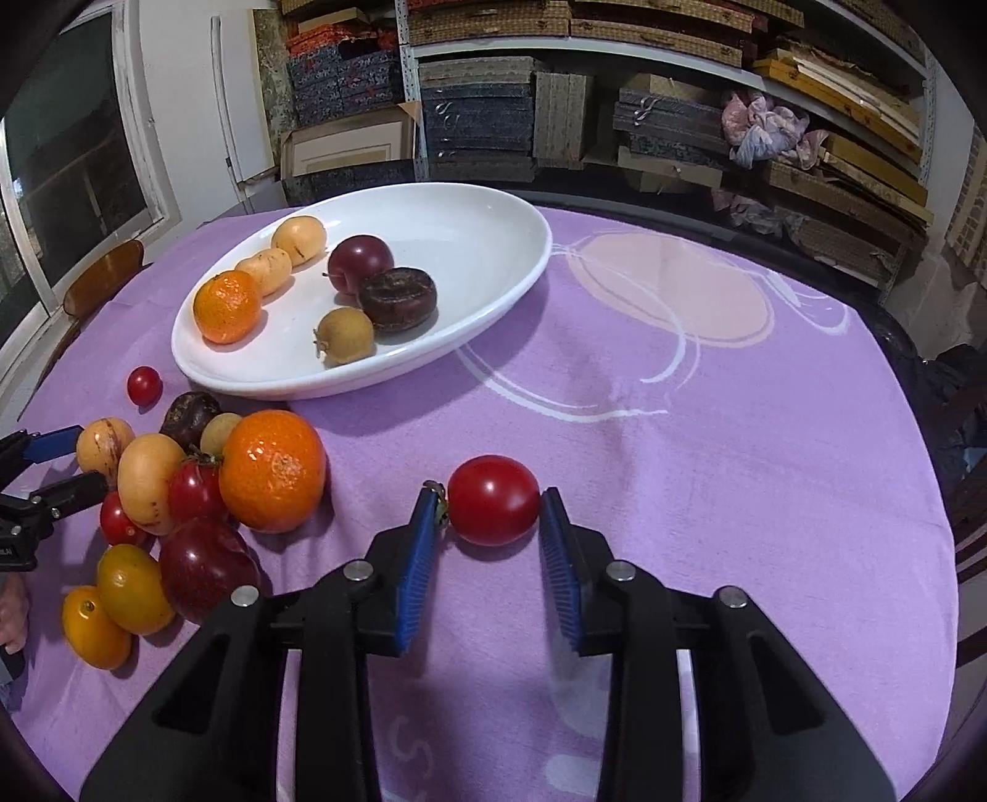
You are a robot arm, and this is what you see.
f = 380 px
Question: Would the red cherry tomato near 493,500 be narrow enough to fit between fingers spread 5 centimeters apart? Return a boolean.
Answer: True

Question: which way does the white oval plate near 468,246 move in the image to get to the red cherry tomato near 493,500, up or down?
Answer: down

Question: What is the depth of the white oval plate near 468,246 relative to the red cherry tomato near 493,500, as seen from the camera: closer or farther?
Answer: farther

